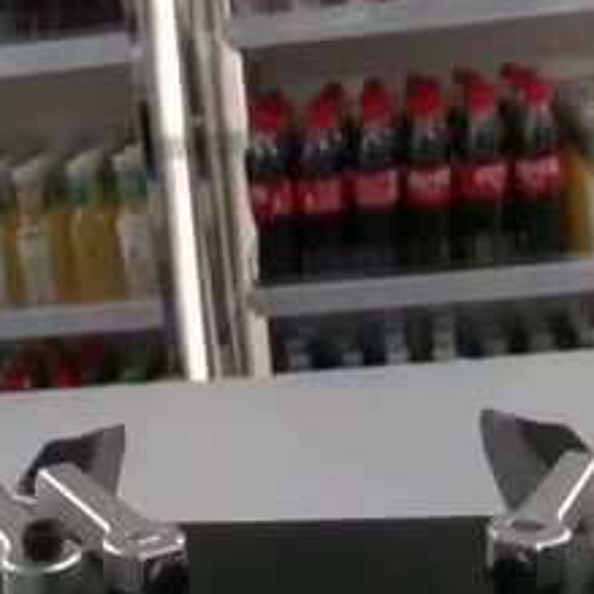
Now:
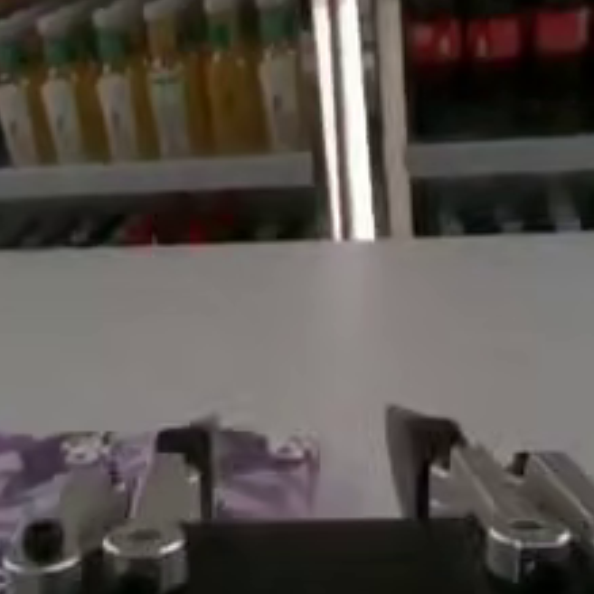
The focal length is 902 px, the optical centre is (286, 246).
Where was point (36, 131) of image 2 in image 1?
out of view
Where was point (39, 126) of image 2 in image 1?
out of view
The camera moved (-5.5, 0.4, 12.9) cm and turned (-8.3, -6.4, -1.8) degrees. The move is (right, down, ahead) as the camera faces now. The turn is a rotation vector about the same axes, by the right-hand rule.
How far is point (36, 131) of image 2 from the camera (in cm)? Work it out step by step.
Match in image 1: out of view, so can't triangulate
Depth by eye: about 119.5 cm
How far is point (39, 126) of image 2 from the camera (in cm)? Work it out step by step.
Match in image 1: out of view, so can't triangulate
Depth by eye: about 119.3 cm
